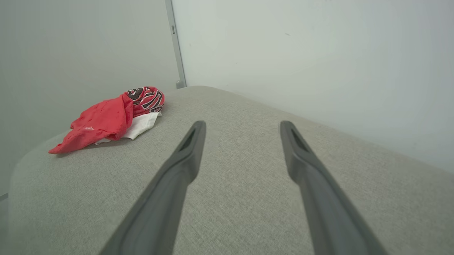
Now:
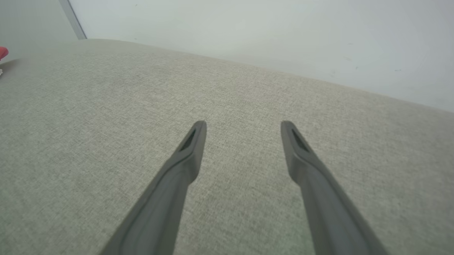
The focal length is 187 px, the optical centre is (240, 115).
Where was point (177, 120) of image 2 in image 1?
hidden
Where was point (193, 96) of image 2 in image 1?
hidden
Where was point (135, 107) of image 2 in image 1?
[274, 162]
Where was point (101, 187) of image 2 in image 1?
[279, 221]
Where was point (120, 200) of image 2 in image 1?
[294, 232]
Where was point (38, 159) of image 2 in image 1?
[227, 192]
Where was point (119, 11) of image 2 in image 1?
[219, 64]
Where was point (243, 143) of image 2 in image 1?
[363, 207]
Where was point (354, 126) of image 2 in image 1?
[444, 208]
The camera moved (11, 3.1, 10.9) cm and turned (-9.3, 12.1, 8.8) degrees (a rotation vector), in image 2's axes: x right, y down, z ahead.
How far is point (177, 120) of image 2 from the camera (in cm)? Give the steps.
Match in image 1: hidden, so can't triangulate
Estimated depth ≈ 18.2 cm
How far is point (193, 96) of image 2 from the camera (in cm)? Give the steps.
Match in image 1: hidden, so can't triangulate
Estimated depth ≈ 21.6 cm
